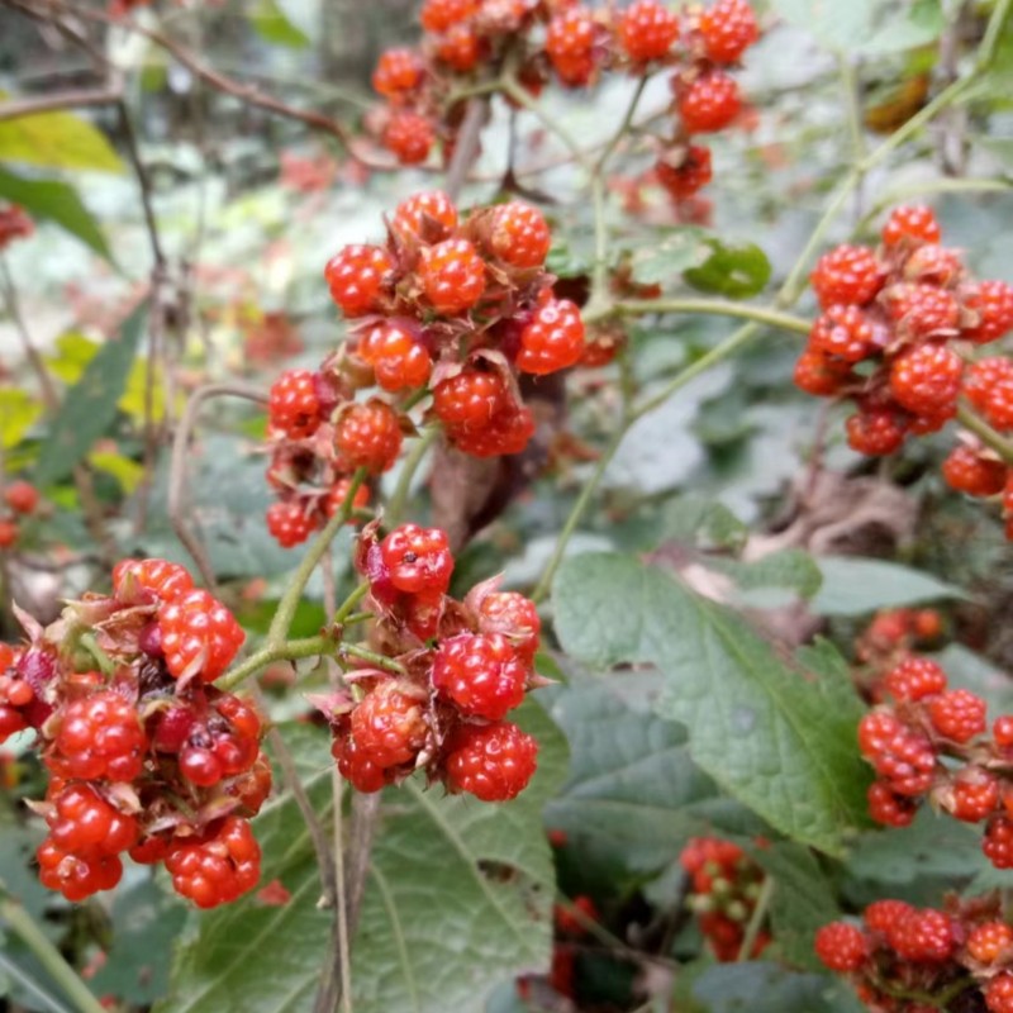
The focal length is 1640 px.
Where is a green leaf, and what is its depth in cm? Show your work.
Position in the image: (722, 694)
Endpoints: (567, 560), (864, 821)
Apparent size = sqrt((864 - 567)^2 + (821 - 560)^2) = 395 px
True size ≈ 6.5 cm
Distance from the camera = focal length * true size / apparent size = 1640 * 6.5 / 395 = 27.0 cm
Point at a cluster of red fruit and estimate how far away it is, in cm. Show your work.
Position in the image: (437, 675)
Endpoints: (417, 526), (452, 792)
Apparent size = sqrt((452 - 417)^2 + (792 - 526)^2) = 268 px
True size ≈ 3.4 cm
Distance from the camera = focal length * true size / apparent size = 1640 * 3.4 / 268 = 20.8 cm
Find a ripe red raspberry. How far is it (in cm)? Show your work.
Position in the image: (99, 740)
Endpoints: (47, 760), (139, 723)
Apparent size = sqrt((139 - 47)^2 + (760 - 723)^2) = 99 px
True size ≈ 1.2 cm
Distance from the camera = focal length * true size / apparent size = 1640 * 1.2 / 99 = 19.9 cm
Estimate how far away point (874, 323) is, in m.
0.259
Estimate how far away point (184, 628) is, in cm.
19.8
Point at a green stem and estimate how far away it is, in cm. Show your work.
Position in the image: (310, 566)
Endpoints: (267, 645), (364, 469)
Apparent size = sqrt((364 - 267)^2 + (645 - 469)^2) = 201 px
True size ≈ 2.8 cm
Distance from the camera = focal length * true size / apparent size = 1640 * 2.8 / 201 = 22.8 cm
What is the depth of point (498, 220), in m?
0.232
